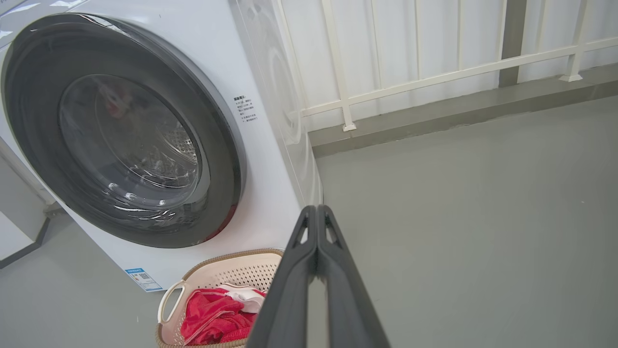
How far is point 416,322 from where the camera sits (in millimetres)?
512

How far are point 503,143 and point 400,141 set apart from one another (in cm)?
43.5

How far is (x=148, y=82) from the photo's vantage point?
0.39m

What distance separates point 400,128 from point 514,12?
0.83 m

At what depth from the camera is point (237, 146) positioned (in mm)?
444

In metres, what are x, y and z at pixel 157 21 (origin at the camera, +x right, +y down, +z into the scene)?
(-0.240, -0.274, 0.365)

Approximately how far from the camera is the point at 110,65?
38.4 centimetres

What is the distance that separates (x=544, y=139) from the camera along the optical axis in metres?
0.92

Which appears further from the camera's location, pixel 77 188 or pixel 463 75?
pixel 463 75

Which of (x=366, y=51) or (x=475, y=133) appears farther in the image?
(x=366, y=51)

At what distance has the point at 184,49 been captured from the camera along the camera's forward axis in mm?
386

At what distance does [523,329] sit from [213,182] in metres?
0.68

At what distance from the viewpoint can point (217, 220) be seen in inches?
20.70

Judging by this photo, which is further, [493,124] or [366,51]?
[366,51]

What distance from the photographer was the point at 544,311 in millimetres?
455

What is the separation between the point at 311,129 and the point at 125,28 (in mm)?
1193

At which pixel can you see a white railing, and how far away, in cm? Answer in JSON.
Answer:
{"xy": [434, 78], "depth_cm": 121.7}

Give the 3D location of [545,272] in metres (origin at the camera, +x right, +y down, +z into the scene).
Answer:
(0.543, 0.180, 0.516)
